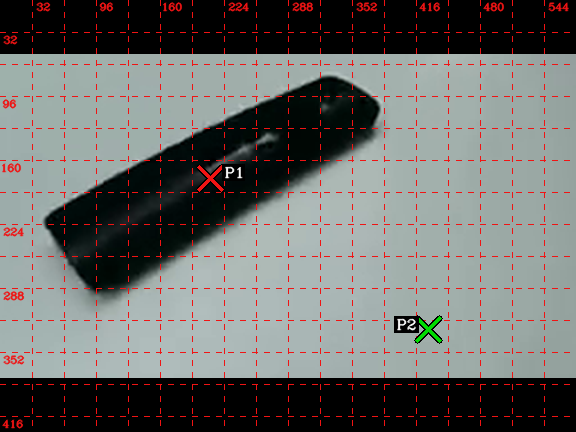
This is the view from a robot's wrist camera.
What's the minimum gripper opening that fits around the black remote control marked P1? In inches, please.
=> I'd put it at 1.5 inches.
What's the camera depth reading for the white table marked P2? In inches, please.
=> Roughly 6.3 inches.
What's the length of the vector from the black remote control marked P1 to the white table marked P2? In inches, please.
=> Around 3.8 inches, point to point.
